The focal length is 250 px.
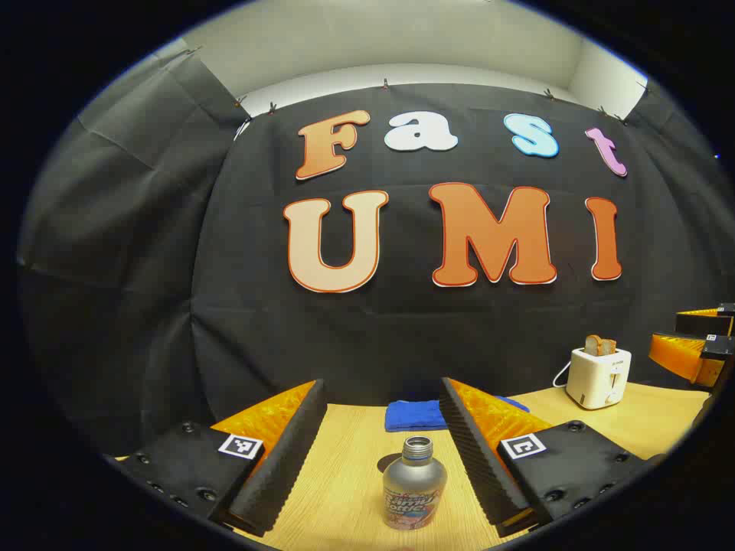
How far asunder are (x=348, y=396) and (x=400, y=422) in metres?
0.196

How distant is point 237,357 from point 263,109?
1.127 metres

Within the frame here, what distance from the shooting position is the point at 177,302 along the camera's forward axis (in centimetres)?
58.3

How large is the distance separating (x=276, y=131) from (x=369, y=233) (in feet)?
1.958

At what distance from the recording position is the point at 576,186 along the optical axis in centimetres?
53.9

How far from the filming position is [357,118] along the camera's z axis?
0.655 meters

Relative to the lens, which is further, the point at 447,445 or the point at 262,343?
the point at 262,343

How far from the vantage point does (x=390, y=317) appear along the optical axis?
58.7cm

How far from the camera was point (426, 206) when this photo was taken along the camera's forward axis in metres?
0.594

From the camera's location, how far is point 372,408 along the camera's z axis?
1.908 ft

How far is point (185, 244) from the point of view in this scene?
0.619m

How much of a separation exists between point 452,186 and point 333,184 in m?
0.324

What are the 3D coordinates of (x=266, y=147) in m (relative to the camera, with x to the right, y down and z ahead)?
(-0.360, -0.509, 0.695)

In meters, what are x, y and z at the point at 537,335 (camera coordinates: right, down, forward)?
(0.485, 0.194, 0.558)

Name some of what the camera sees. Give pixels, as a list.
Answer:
- uncapped silver metal water bottle (413, 483)
- wooden table (347, 474)

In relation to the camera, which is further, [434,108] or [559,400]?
[434,108]

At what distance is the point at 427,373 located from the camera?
1.890 ft
